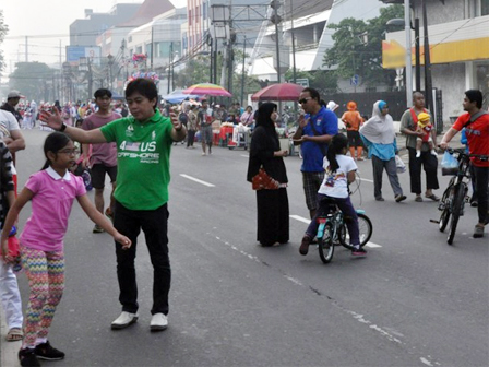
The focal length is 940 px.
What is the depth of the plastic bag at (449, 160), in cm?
1282.0
